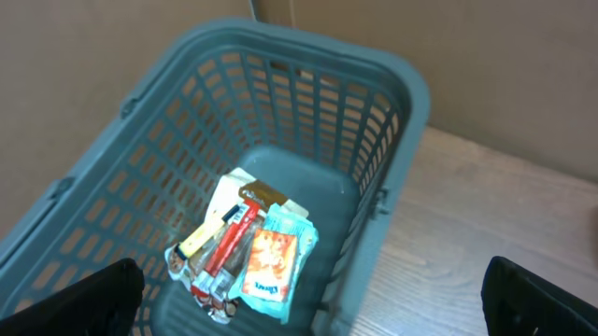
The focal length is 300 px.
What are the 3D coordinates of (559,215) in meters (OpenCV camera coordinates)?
(0.438, 0.078, 0.507)

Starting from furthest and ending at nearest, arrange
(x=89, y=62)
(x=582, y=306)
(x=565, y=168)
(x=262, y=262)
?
1. (x=565, y=168)
2. (x=89, y=62)
3. (x=262, y=262)
4. (x=582, y=306)

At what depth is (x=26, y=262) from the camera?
0.271 m

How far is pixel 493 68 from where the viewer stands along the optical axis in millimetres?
450

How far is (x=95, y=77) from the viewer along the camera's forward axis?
0.413 m

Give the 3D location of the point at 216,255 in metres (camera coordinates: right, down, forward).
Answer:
(-0.126, 0.130, 0.455)

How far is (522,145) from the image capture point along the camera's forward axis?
0.538 meters

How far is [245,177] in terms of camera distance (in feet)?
1.764

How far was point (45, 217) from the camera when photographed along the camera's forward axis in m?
0.281

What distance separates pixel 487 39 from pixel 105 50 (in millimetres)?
530

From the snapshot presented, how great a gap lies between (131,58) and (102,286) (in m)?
0.467

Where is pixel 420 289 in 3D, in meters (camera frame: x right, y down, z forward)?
(0.189, 0.190, 0.475)

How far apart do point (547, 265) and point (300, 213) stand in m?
0.400

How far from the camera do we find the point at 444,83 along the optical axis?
0.517 metres

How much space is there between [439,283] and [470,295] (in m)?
0.047

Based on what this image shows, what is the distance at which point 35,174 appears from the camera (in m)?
0.387

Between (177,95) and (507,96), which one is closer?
(177,95)

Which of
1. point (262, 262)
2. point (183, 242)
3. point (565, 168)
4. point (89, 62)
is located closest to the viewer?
point (262, 262)

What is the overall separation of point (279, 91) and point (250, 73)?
5.1cm

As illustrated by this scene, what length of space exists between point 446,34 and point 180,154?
0.421 meters

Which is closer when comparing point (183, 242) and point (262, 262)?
point (262, 262)

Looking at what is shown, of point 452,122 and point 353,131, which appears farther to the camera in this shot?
point 452,122

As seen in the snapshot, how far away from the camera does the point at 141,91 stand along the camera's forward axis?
33.0 centimetres
